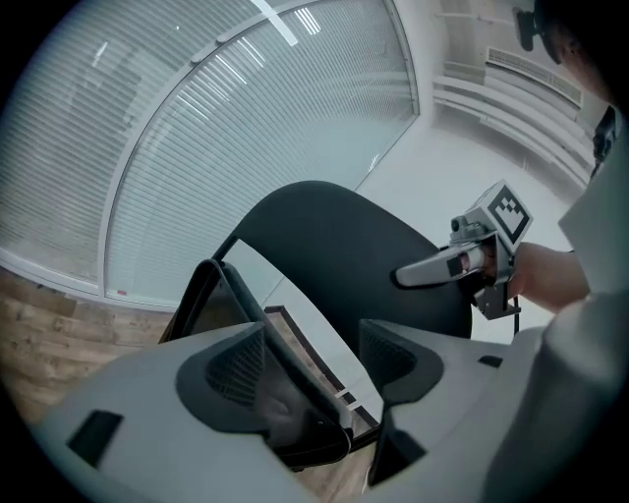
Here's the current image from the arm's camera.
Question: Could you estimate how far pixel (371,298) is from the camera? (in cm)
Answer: About 18.6 cm.

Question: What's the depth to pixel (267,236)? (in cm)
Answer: About 25.6 cm.

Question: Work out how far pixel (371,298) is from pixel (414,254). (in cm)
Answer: About 8.5 cm.

